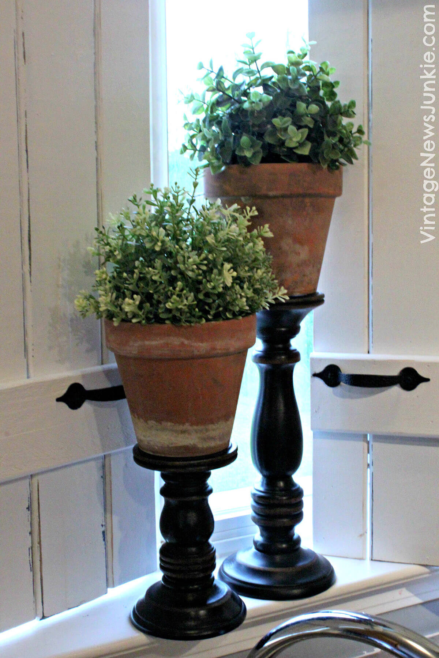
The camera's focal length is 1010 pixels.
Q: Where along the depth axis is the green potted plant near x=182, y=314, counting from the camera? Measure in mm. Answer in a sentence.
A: The camera sees the green potted plant near x=182, y=314 at a depth of 928 mm.
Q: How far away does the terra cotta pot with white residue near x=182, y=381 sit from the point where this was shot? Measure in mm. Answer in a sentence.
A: The distance from the camera to the terra cotta pot with white residue near x=182, y=381 is 947 mm.
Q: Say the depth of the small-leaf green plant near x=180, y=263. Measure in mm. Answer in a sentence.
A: Along the camera's viewing axis, the small-leaf green plant near x=180, y=263 is 917 mm out.
